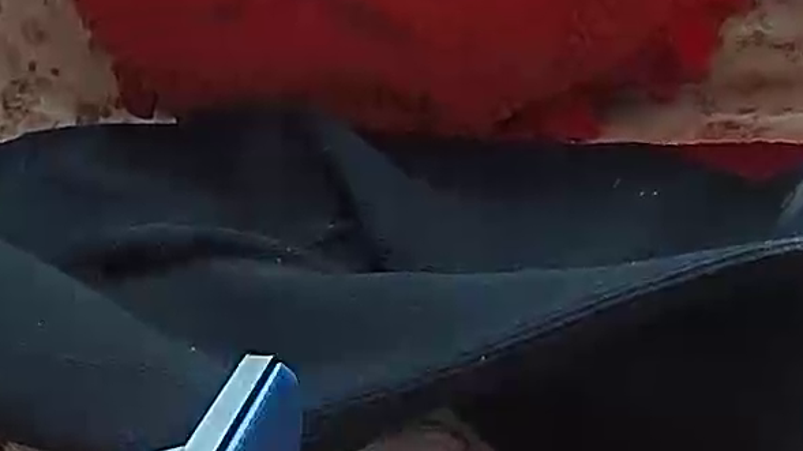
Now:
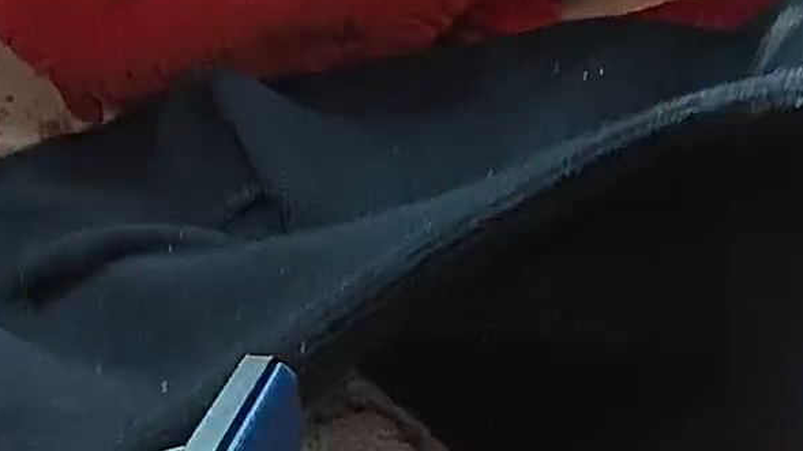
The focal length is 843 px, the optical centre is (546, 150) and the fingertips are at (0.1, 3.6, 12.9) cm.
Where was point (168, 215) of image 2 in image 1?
[263, 229]
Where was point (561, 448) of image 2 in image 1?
out of view
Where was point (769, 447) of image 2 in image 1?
out of view
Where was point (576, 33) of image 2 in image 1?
[629, 156]
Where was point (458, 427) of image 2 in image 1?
[521, 447]
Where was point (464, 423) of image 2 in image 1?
[527, 444]
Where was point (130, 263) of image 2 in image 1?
[231, 263]
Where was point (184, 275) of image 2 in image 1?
[296, 288]
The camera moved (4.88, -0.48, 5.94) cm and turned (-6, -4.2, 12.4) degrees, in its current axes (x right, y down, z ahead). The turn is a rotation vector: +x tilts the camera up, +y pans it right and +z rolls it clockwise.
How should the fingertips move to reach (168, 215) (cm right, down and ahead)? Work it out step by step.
In image 1: (263, 229)
Lens distortion: too large to triangulate
Depth by eye ≈ 28.7 cm
Right of the camera ≈ -13.9 cm
Down from the camera ≈ 2.4 cm
Offset = (right, down, depth) - fingertips = (-13.9, 2.4, 28.7) - (0.1, 3.6, 12.9) = (-14.0, -1.2, 15.8) cm
Between the fingers? no
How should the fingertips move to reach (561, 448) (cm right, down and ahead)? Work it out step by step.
In image 1: out of view, so can't triangulate
Depth by eye ≈ 17.8 cm
Right of the camera ≈ 0.3 cm
Down from the camera ≈ 6.6 cm
Offset = (right, down, depth) - fingertips = (0.3, 6.6, 17.8) - (0.1, 3.6, 12.9) = (0.2, 3.0, 4.9) cm
Between the fingers? no
